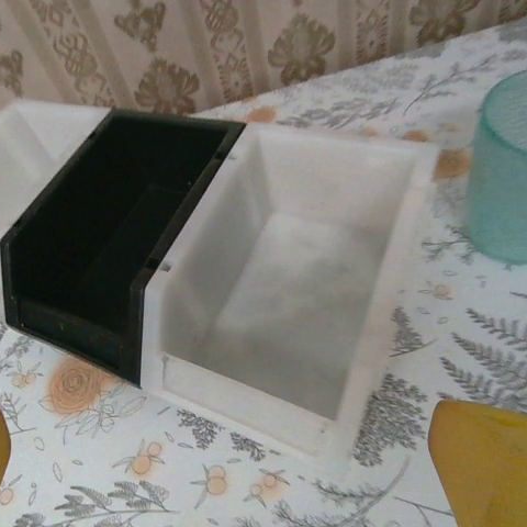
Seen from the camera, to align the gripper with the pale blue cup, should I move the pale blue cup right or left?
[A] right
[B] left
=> [B]
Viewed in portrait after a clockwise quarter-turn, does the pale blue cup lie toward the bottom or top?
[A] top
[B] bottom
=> [B]
